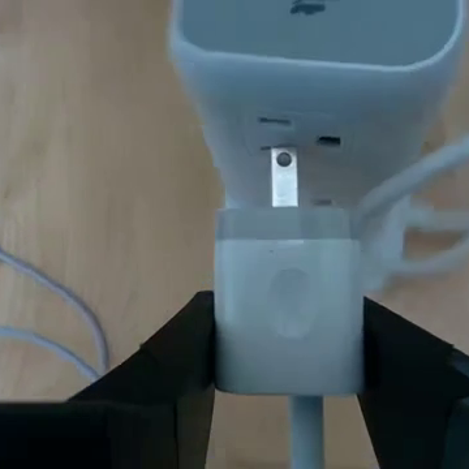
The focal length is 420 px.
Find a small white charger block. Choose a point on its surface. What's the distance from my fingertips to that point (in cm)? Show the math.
Where the fingertips would meet: at (277, 312), depth ≈ 11.0 cm
Small white charger block: at (289, 288), depth ≈ 8.5 cm
Forward = object depth − fingertip depth = 8.5 − 11.0 = -2.5 cm
Right of the fingertips ≈ 0.0 cm
Down from the fingertips ≈ -0.9 cm
Total distance = √(forward² + right² + down²) = √((-2.5)² + 0.0² + (-0.9)²) = 2.7 cm
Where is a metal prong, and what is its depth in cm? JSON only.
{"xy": [283, 155], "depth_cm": 9.7}
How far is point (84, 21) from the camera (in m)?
0.30
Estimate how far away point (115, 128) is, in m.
0.27
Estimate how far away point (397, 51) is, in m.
0.09
